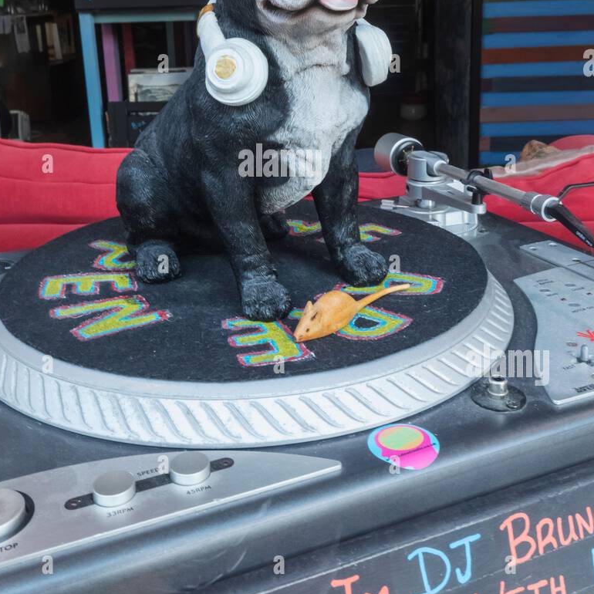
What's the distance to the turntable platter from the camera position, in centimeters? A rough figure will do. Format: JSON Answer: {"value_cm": 59}
